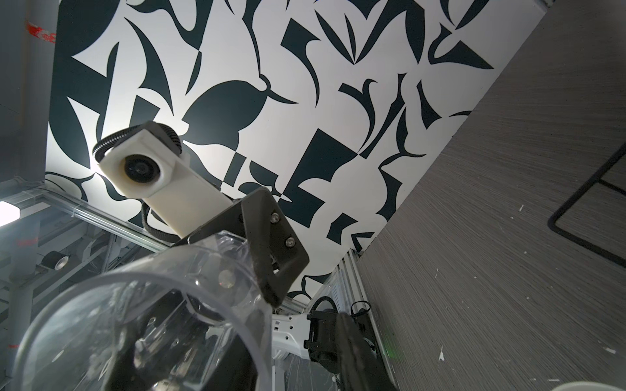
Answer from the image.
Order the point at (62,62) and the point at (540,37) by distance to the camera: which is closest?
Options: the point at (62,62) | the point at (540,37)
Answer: the point at (540,37)
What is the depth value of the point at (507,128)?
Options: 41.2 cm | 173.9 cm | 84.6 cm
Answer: 41.2 cm
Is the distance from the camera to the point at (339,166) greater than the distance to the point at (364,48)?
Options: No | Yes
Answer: Yes
